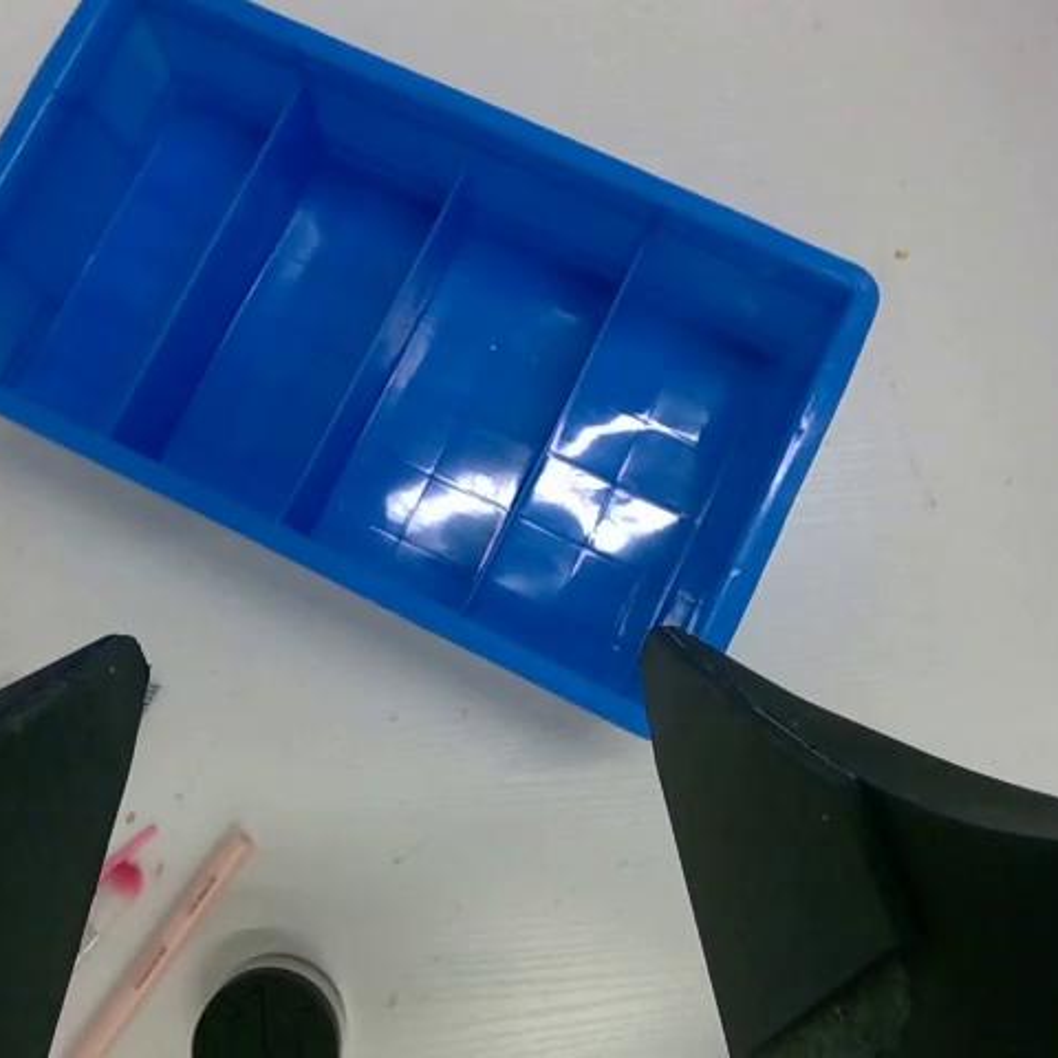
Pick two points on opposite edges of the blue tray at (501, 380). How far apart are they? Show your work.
True size ≈ 34.6 cm
Edge pixels: (6, 130), (783, 518)
Size in pixels = √((783 − 6)² + (518 − 130)²) = 868 px
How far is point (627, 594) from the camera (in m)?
0.399
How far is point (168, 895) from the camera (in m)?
0.392
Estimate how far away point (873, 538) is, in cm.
40.1
